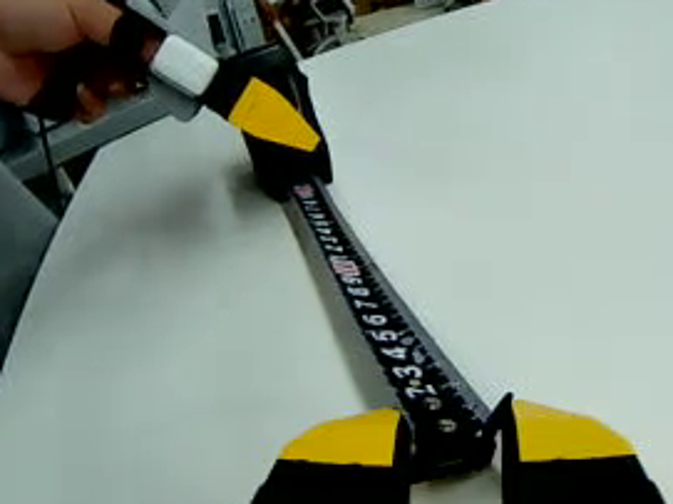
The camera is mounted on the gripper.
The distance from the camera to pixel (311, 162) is 300 mm.
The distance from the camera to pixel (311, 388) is 176 mm.
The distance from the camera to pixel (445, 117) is 346 mm.
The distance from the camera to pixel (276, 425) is 166 mm.
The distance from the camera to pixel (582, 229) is 195 mm.
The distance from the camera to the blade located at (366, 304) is 186 mm.
